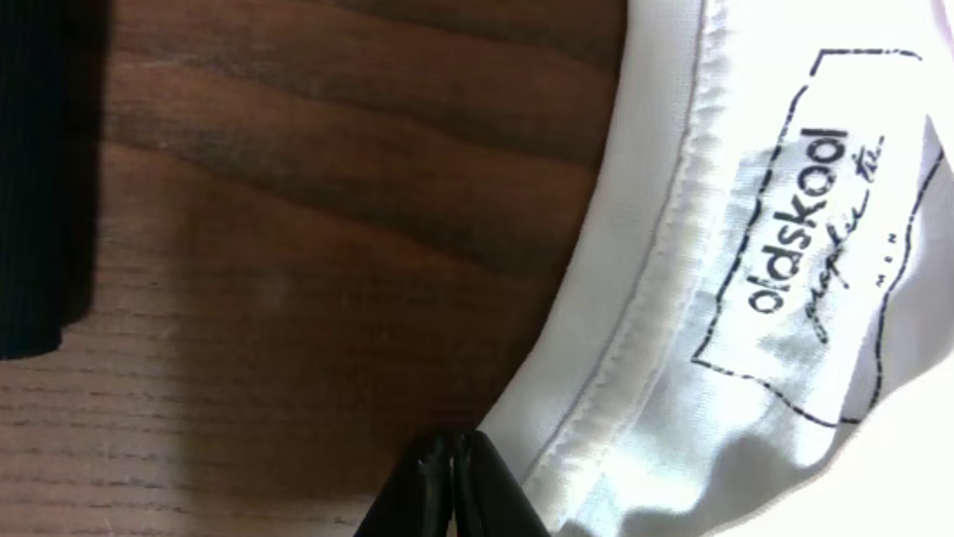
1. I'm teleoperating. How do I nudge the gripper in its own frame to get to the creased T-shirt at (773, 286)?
Right 54 millimeters, up 27 millimeters, forward 11 millimeters
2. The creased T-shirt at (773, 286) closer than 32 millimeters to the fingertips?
No
